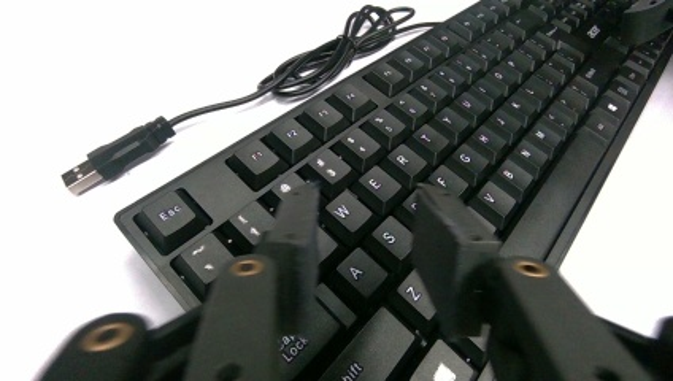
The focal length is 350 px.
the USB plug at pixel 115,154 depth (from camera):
14.1 cm
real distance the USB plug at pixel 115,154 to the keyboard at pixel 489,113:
18.0 cm
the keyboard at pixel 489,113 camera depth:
18.3 cm
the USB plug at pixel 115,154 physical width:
1.2 cm
